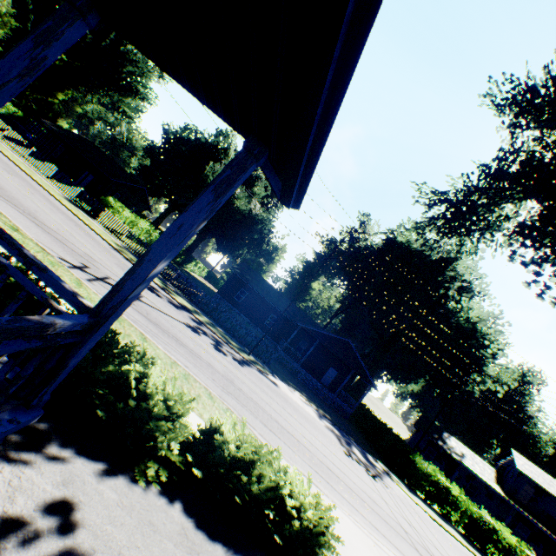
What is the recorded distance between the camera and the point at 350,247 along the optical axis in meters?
57.2

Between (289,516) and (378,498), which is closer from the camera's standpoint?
(289,516)

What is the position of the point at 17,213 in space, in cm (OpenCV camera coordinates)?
(-980, -244, 1047)

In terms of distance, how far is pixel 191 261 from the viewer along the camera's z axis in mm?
46375

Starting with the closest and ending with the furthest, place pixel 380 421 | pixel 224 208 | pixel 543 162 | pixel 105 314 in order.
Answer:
pixel 105 314 < pixel 543 162 < pixel 380 421 < pixel 224 208

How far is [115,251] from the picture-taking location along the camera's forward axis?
57.2ft

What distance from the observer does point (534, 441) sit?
60219mm

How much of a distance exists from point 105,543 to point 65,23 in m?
5.74

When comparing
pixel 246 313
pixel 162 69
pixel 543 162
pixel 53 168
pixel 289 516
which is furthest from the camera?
pixel 246 313

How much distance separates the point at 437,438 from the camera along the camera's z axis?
119 ft

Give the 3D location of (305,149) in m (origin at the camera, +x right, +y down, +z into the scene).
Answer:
(0.22, -1.05, 2.27)

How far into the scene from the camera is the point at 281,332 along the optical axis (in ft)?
115

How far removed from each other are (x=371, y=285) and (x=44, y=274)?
50952mm

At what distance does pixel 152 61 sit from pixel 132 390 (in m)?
4.77

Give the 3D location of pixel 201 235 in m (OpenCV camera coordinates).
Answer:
(-12.60, -6.98, 46.06)

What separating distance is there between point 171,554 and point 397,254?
5033 cm

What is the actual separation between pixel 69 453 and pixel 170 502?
167 centimetres

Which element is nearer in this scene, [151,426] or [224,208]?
[151,426]

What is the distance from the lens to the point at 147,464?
14.4ft

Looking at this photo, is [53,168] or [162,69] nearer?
[162,69]

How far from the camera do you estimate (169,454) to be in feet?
15.2

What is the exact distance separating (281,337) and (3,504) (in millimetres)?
32735

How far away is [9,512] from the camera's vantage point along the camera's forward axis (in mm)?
2766
